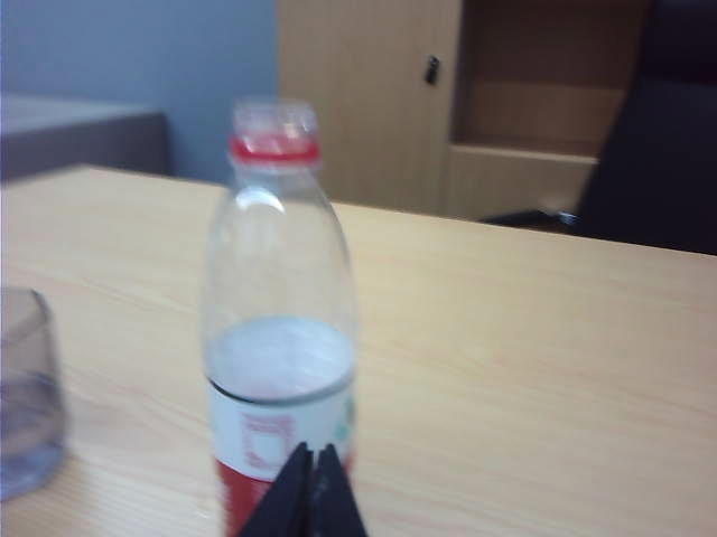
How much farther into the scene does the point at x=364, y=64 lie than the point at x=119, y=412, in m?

1.02 m.

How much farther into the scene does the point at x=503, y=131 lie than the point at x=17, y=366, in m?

1.45 m.

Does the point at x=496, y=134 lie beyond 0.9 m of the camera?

Yep.

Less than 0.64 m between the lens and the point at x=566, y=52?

Nope.

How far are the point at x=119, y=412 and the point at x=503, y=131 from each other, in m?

1.61 m.

